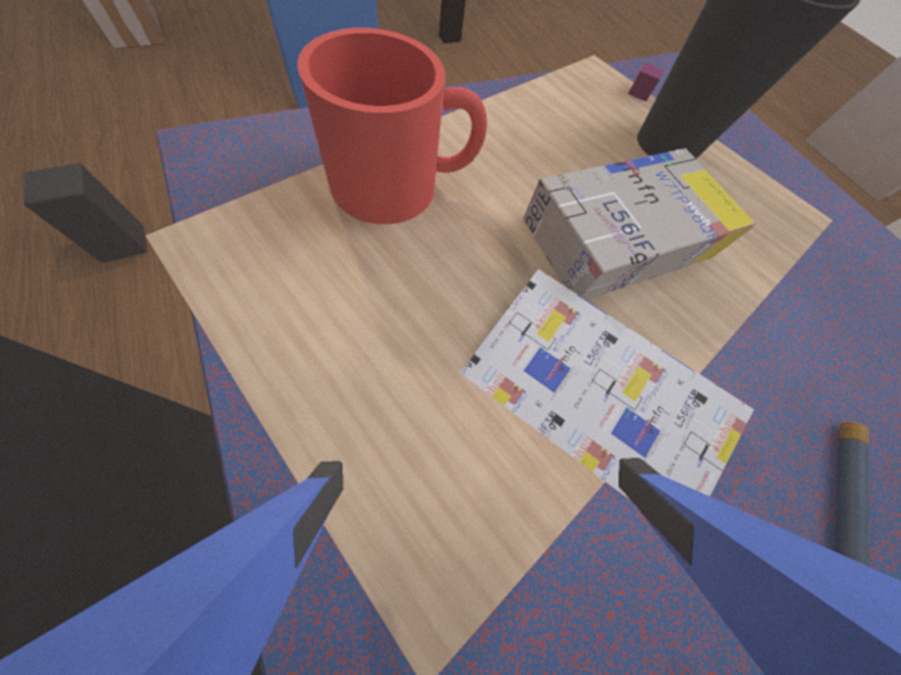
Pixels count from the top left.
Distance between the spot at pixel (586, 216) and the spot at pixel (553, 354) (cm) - 8.5 cm
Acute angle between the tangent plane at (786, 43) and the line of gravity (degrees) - 6 deg
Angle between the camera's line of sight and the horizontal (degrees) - 65 deg
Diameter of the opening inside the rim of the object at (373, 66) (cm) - 6.4 cm
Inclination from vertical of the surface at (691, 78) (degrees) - 6 deg
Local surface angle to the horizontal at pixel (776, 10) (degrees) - 84 deg
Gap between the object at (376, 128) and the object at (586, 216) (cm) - 4.3 cm
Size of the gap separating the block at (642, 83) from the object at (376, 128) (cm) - 21.4 cm
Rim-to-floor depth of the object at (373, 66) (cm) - 6.8 cm
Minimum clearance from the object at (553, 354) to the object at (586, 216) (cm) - 0.6 cm
